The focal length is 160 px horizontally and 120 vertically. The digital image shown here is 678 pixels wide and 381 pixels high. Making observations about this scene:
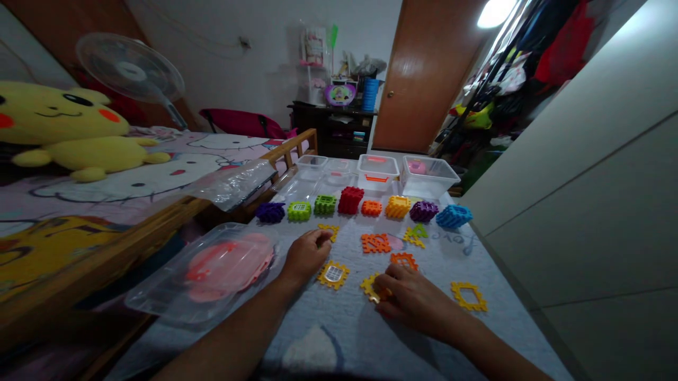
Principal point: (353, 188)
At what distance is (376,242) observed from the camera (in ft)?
1.300

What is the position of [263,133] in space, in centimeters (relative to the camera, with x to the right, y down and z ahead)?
(-64.6, -52.3, 118.0)

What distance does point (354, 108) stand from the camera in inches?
76.84

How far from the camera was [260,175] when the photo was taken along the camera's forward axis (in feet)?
1.791

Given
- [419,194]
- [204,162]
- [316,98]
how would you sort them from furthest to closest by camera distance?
[316,98], [204,162], [419,194]

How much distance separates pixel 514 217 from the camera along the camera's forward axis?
2.700 feet

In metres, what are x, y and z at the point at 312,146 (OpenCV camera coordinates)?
(-0.287, -0.387, 1.155)

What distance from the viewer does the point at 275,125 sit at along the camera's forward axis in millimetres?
1218

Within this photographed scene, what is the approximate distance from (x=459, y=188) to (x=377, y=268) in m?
1.624

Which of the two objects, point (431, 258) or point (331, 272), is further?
point (431, 258)

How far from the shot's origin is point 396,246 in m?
0.393

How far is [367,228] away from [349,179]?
289 millimetres

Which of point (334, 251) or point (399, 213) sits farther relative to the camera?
point (399, 213)

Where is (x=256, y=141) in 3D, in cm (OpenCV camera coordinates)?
(-66.8, -43.0, 113.9)

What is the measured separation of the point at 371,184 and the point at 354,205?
194mm

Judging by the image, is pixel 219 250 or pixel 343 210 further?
pixel 343 210

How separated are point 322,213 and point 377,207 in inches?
6.18

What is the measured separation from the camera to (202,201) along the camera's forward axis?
0.375 metres

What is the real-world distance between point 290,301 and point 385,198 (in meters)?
0.416

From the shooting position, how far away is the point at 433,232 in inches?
17.52

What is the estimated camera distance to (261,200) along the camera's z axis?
63.4 centimetres

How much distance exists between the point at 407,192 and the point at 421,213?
0.183 m

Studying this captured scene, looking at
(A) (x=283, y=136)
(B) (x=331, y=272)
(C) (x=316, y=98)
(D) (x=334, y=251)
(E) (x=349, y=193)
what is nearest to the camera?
(B) (x=331, y=272)
